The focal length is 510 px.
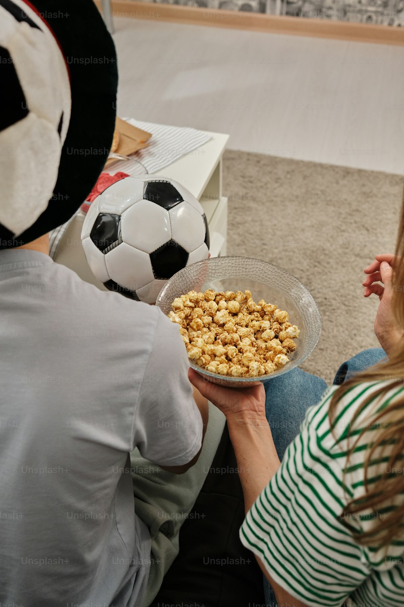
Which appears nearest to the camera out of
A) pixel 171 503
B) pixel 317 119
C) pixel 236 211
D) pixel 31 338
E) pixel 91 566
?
pixel 31 338

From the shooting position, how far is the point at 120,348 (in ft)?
1.78

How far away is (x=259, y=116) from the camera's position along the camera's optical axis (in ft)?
9.17

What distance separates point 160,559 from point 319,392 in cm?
46

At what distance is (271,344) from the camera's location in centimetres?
95

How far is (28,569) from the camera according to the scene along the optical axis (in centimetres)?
60

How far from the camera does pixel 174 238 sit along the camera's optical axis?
1.09 m

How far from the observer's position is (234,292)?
1.11 meters

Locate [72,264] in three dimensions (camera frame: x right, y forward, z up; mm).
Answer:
(-329, 1308, 99)

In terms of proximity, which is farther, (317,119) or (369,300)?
(317,119)

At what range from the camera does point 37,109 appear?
49 cm

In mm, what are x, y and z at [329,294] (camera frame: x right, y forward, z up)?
(464, 1870, 32)

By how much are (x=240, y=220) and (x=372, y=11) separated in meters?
2.12

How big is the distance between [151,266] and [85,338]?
0.57 metres

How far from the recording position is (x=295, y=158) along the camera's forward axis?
2498 millimetres

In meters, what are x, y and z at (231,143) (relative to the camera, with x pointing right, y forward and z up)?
(0.15, 2.60, 0.81)

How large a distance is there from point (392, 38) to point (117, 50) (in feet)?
5.87

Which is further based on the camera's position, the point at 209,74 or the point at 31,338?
the point at 209,74

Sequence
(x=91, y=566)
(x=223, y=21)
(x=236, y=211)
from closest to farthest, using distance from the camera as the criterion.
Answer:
1. (x=91, y=566)
2. (x=236, y=211)
3. (x=223, y=21)

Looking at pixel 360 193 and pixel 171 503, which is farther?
pixel 360 193

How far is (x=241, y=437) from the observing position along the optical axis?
87 centimetres

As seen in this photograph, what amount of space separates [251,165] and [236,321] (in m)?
1.61

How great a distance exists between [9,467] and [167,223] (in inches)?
26.0
